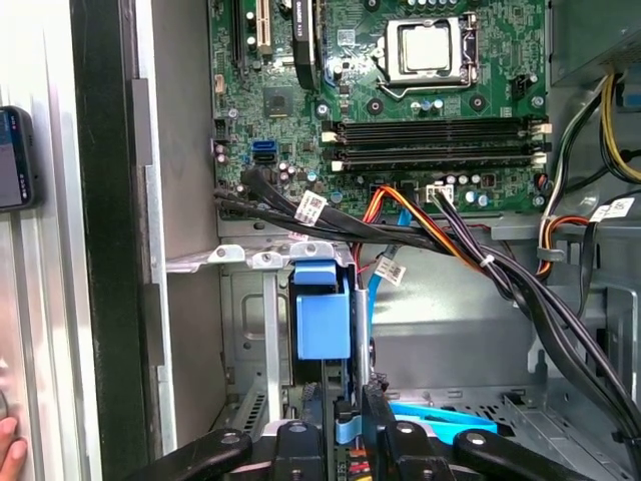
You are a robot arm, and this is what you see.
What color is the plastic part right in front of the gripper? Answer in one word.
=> Blue
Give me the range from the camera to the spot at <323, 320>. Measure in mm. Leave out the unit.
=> 158
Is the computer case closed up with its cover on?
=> No, the case is open and its insides are showing.
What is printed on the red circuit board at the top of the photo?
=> The circuit board at the top is green, not red.
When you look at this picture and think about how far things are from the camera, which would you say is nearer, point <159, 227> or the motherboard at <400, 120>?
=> point <159, 227>
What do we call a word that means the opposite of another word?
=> A word that means the opposite of another is called an antonym.
